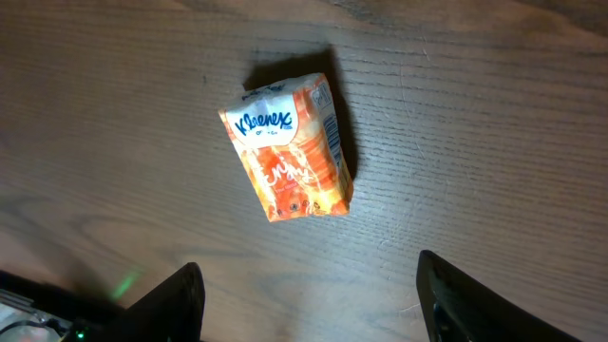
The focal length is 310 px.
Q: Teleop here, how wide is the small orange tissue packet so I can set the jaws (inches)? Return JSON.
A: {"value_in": 2.0}
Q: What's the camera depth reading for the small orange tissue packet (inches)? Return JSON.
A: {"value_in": 5.6}
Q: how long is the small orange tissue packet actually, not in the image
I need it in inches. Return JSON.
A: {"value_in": 2.9}
